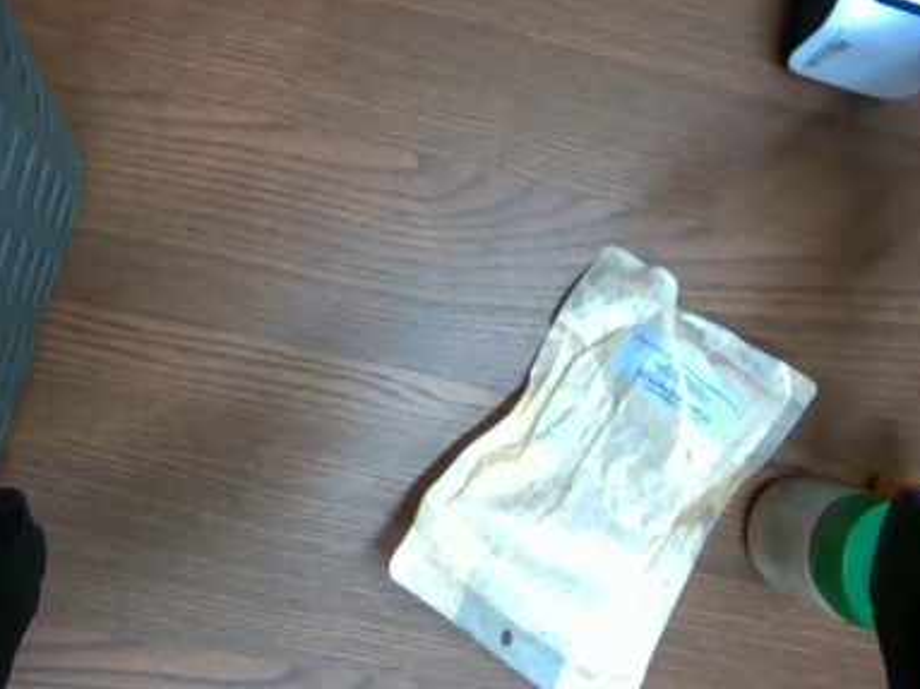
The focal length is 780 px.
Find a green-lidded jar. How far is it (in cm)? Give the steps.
Location: (815, 519)
Opposite edges: (807, 599), (822, 482)
Apparent size = sqrt((822 - 807)^2 + (599 - 482)^2) = 118 px
Physical size ≈ 6.1 cm
Distance from the camera = focal length * physical size / apparent size = 780 * 6.1 / 118 = 40.3 cm
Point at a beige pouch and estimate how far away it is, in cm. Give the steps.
Location: (570, 510)
Opposite edges: (511, 413), (700, 548)
Apparent size = sqrt((700 - 511)^2 + (548 - 413)^2) = 232 px
Physical size ≈ 12.3 cm
Distance from the camera = focal length * physical size / apparent size = 780 * 12.3 / 232 = 41.4 cm
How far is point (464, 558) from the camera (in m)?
0.402
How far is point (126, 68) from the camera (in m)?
0.438
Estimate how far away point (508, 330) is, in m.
0.449
